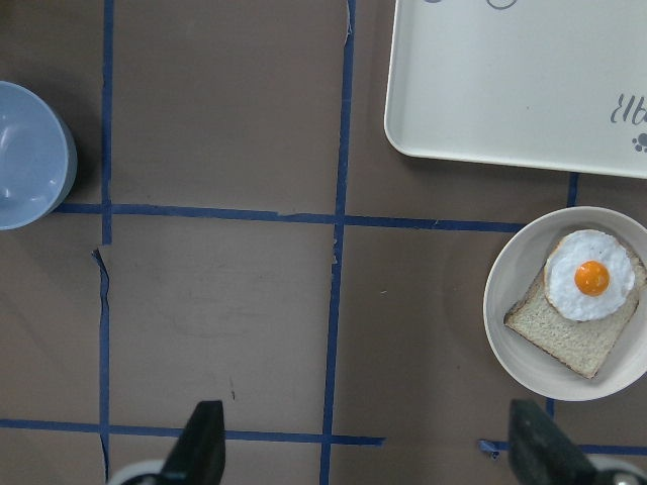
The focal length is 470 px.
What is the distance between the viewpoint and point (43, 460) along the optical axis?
508 mm

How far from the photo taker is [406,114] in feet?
1.557

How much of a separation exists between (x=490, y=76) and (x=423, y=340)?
0.280 m

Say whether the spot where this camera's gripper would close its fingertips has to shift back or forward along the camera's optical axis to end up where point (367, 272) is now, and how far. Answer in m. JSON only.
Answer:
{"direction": "forward", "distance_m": 0.331}

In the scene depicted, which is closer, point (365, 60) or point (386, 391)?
point (365, 60)

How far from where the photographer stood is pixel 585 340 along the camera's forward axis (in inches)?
18.91

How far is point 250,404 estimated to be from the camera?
0.503 metres

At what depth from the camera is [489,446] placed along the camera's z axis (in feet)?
1.660

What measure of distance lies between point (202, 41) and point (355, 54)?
0.154 meters

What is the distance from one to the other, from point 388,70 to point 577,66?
0.627 ft

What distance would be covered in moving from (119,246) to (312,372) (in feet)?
0.793

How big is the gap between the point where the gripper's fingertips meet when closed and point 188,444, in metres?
0.063

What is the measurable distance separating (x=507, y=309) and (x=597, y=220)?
0.411 ft

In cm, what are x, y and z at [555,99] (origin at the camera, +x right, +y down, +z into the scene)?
(23.2, -14.7, 47.5)

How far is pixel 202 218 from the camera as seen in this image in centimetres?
48.5

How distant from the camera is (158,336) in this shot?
1.627 ft

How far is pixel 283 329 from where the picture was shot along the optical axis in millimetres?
496

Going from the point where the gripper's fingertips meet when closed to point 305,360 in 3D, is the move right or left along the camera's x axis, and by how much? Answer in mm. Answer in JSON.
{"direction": "left", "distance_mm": 34}

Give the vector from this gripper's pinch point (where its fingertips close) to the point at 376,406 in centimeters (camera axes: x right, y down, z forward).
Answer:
(4.1, 11.7, 34.4)

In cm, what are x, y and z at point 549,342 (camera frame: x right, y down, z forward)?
(22.8, 10.0, 48.0)

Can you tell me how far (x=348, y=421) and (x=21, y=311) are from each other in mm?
365

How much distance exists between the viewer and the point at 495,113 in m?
0.475

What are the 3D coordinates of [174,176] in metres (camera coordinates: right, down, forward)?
(-0.156, -0.070, 0.481)

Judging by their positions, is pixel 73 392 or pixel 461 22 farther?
pixel 73 392
